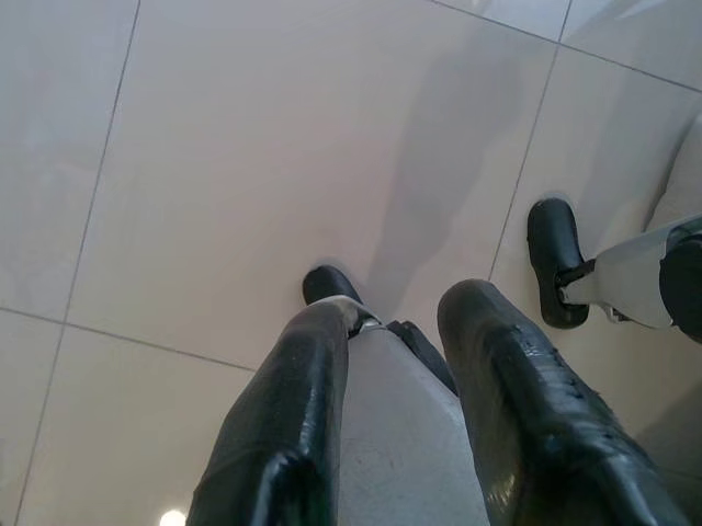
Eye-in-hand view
[INFO] lens-to-point at column 536, row 208 distance: 66.7 centimeters
[INFO] distance from camera to the point at column 268, row 72: 62.1 centimeters
[INFO] estimated depth of the point at column 456, row 232: 67.2 centimeters
[INFO] direct distance the point at column 595, row 23–the point at column 491, row 306: 73.8 centimeters
[INFO] camera-to-point at column 491, row 306 distance: 8.5 centimeters
[INFO] the point at column 374, row 286 z-depth: 67.5 centimeters
